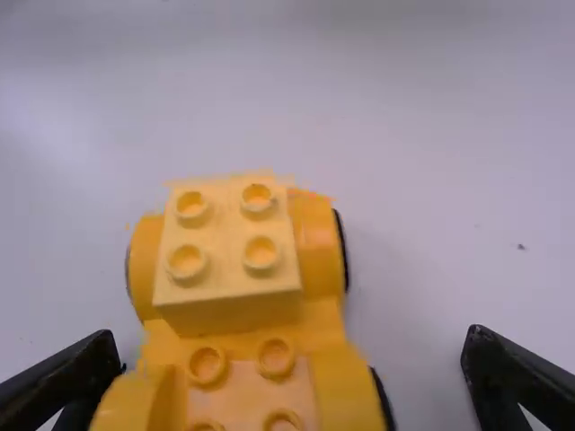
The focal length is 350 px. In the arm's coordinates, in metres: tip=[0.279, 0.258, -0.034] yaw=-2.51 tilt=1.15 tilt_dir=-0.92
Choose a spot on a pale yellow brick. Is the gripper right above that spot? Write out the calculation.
Pale yellow brick: pixel (235, 241)
Where the gripper would land: (291, 348)
Error right in the picture ≈ -0.011 m
Error up in the picture ≈ 0.013 m
Picture right, in the arm's axes = (cos(yaw), sin(yaw)) = (cos(-2.51), sin(-2.51)) = (-0.807, -0.590)
Picture up, in the arm's axes = (-sin(yaw), cos(yaw)) = (0.590, -0.807)
Move = error right × picture right + error up × picture up = -0.011 × (-0.807, -0.590) + 0.013 × (0.590, -0.807) = (0.017, -0.004) m
Goal = tip + move = (0.279, 0.258) + (0.017, -0.004) = (0.296, 0.254) m
Length of the move = √(0.017² + (-0.004)²) = 0.017 m
Lined up (within 0.02 m)? 0.017 < 0.02, so yes
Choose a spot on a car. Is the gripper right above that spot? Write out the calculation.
Car: pixel (314, 310)
Where the gripper would land: (291, 348)
Error right in the picture ≈ 0.007 m
Error up in the picture ≈ 0.004 m
Picture right, in the arm's axes = (cos(yaw), sin(yaw)) = (cos(-2.51), sin(-2.51)) = (-0.807, -0.590)
Picture up, in the arm's axes = (-sin(yaw), cos(yaw)) = (0.590, -0.807)
Move = error right × picture right + error up × picture up = 0.007 × (-0.807, -0.590) + 0.004 × (0.590, -0.807) = (-0.003, -0.007) m
Goal = tip + move = (0.279, 0.258) + (-0.003, -0.007) = (0.276, 0.251) m
Length of the move = √((-0.003)² + (-0.007)²) = 0.008 m
Lined up (within 0.02 m)? 0.008 < 0.02, so yes
